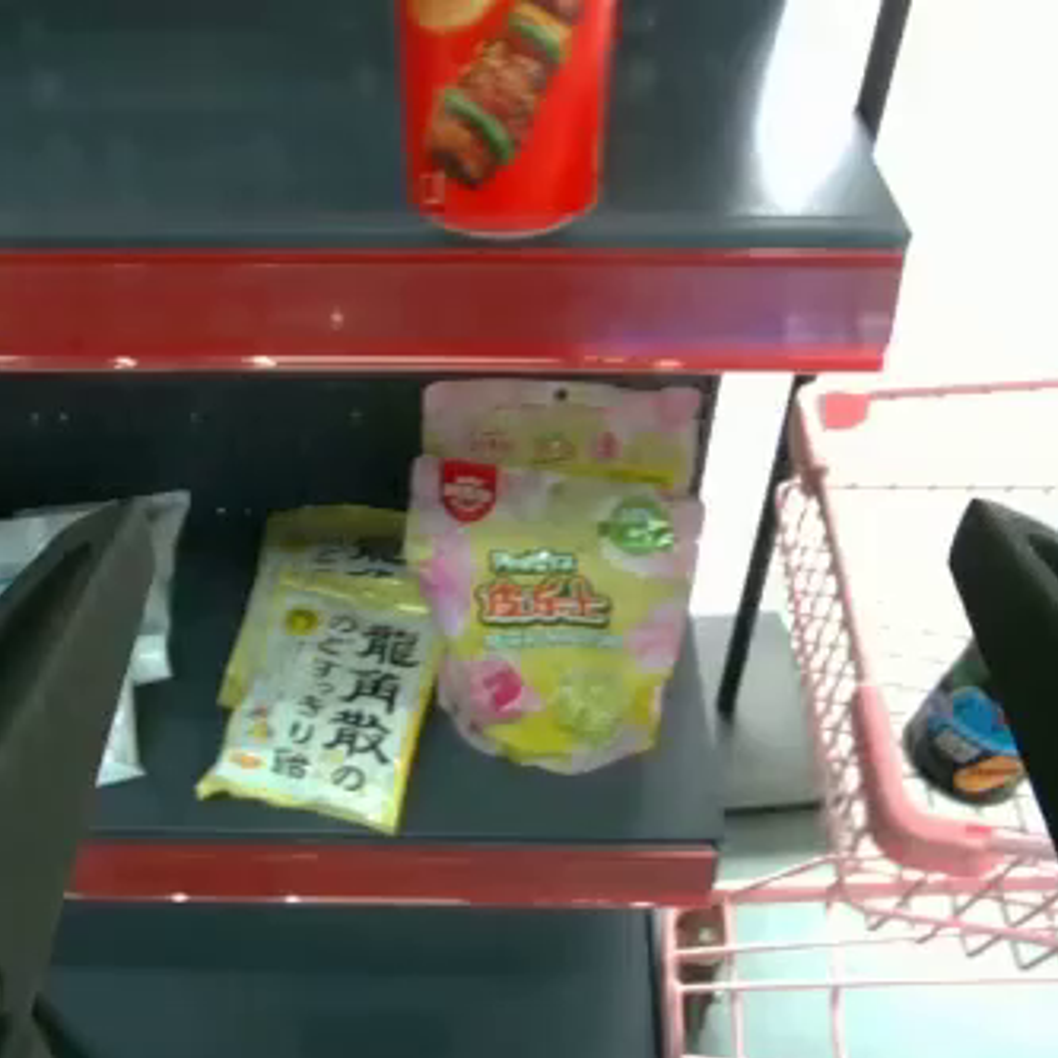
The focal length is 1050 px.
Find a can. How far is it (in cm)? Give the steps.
Position in the image: (503, 58)
Endpoints: (405, 119), (602, 119)
Size in the image = 602 - 405 = 197 px
Real size ≈ 6.3 cm
Depth = focal length * real size / size in the image = 1050 * 6.3 / 197 = 33.6 cm
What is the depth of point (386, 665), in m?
0.725
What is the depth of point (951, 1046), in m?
1.114
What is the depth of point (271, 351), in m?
0.364
